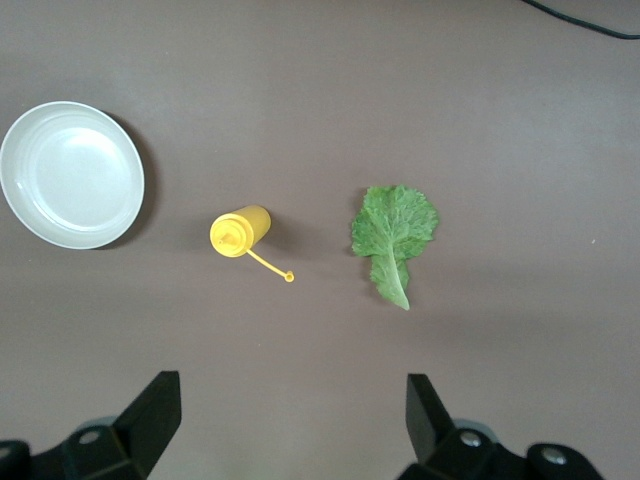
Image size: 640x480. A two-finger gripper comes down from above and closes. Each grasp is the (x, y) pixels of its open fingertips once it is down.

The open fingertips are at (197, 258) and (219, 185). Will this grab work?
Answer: No

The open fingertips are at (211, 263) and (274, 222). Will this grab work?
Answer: Yes

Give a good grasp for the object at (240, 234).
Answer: [[226, 269], [250, 197]]

